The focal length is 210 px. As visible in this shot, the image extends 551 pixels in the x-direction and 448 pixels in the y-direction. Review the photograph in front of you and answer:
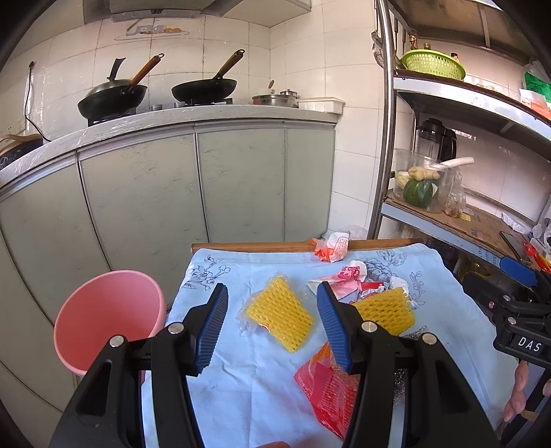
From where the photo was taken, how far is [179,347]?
6.7cm

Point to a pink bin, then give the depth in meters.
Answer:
[110,310], 0.321 meters

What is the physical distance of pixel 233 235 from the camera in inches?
34.62

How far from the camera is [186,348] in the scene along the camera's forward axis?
6.7 cm

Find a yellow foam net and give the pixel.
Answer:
(281, 319)

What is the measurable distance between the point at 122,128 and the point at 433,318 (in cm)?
83.1

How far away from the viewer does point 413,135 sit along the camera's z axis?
2.258 ft

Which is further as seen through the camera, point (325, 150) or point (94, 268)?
point (325, 150)

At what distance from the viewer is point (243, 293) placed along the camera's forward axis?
313mm

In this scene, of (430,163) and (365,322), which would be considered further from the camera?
(430,163)

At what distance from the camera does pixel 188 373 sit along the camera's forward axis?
0.201 ft

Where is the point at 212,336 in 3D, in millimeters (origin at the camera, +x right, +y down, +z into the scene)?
(-27, 46, 85)

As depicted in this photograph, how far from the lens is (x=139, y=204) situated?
578 mm

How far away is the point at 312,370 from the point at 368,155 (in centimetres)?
107.0

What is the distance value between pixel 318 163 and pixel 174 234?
786 millimetres

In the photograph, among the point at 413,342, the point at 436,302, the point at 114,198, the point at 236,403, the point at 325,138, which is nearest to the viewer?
the point at 413,342

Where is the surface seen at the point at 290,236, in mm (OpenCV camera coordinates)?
(91, 9, 1132)

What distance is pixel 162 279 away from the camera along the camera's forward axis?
0.723 meters

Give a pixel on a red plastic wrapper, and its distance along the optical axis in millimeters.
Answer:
[324, 389], 128 millimeters

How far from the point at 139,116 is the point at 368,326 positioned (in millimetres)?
688

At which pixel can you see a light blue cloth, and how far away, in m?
(241,386), 0.185 m
